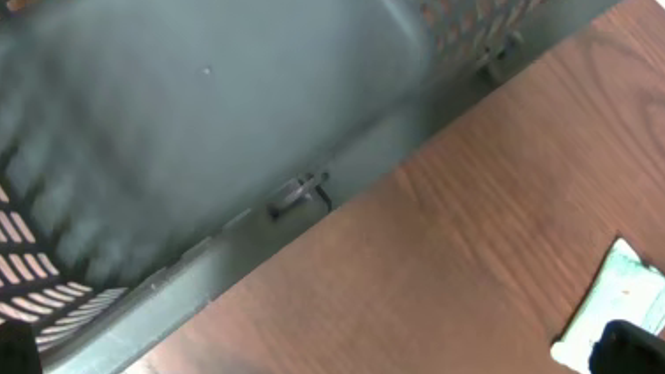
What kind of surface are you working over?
A brown wood-grain surface

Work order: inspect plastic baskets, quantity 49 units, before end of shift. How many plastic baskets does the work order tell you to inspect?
49 units

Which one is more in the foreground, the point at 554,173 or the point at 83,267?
the point at 83,267

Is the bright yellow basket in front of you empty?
The basket is dark grey, not yellow.

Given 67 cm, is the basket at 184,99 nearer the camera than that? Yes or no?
yes

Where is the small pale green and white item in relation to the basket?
It is next to the basket, to its lower right in your view.

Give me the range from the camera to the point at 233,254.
20.6 cm

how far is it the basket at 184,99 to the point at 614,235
41.5 cm

